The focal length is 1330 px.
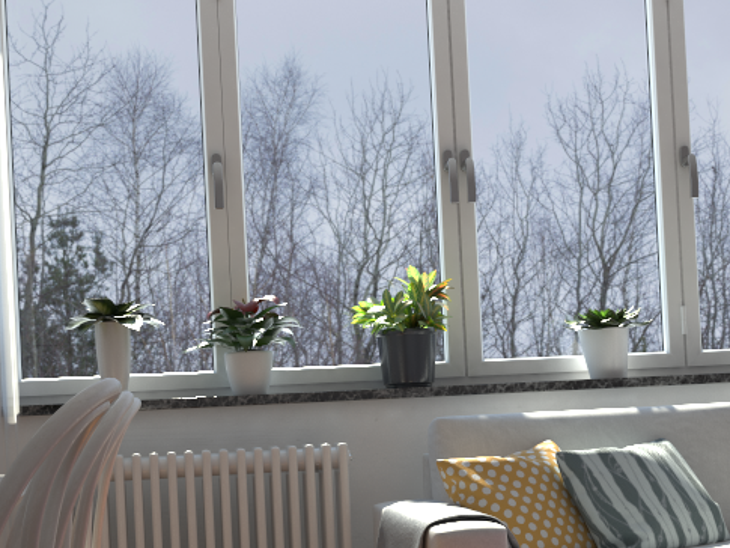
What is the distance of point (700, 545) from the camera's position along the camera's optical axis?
3.48 meters

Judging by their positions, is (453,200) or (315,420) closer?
(315,420)

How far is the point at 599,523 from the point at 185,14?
83.8 inches

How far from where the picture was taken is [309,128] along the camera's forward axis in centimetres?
442

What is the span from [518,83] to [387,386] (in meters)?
1.14

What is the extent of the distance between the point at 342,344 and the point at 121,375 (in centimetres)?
75

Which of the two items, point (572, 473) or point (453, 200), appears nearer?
point (572, 473)

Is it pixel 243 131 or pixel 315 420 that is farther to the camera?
pixel 243 131

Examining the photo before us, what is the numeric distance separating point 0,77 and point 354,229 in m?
1.19

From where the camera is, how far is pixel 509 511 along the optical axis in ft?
11.1

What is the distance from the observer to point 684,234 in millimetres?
4531

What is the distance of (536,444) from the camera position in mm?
3779

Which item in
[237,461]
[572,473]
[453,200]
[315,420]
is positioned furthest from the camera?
[453,200]

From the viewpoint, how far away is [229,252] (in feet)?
14.1

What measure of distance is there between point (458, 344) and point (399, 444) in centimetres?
46

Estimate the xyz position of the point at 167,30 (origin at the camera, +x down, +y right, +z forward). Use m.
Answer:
(-0.78, -0.63, 4.38)

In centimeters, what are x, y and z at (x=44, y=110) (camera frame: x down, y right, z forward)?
(-51, -101, 430)

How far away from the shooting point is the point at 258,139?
173 inches

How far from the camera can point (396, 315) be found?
162 inches

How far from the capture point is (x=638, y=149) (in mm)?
4578

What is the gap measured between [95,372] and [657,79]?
6.92 feet

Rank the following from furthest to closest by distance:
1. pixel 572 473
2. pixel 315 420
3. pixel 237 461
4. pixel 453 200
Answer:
pixel 453 200, pixel 315 420, pixel 237 461, pixel 572 473

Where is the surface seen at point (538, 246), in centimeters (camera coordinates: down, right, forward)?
(-9, 58, 449)
